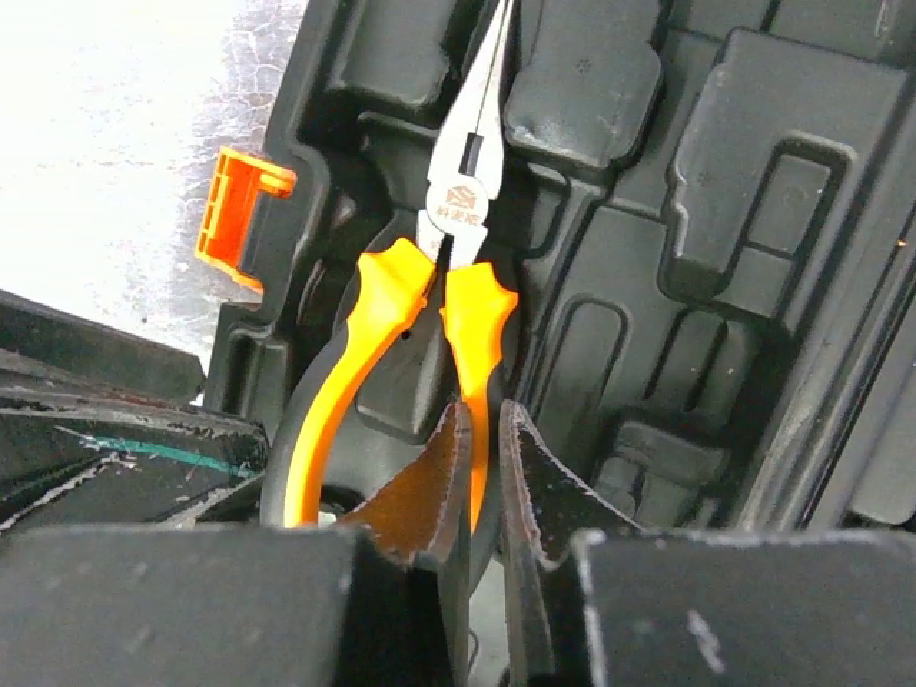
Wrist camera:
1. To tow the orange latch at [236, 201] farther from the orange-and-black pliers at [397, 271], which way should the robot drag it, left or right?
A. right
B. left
B
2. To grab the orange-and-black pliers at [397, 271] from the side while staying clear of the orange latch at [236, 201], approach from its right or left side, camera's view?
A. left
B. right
B
